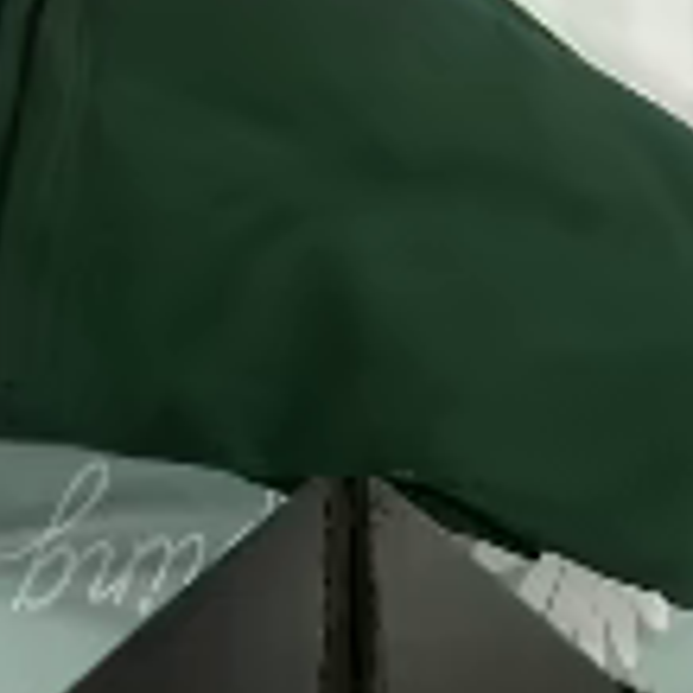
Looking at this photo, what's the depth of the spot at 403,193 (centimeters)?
around 45.5 centimeters
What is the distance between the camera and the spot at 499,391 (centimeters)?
around 47.5 centimeters
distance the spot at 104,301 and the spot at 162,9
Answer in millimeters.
around 82 millimeters
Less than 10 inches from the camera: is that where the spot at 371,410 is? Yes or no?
no
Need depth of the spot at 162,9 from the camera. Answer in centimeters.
around 41.2 centimeters
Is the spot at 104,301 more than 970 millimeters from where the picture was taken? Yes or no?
no
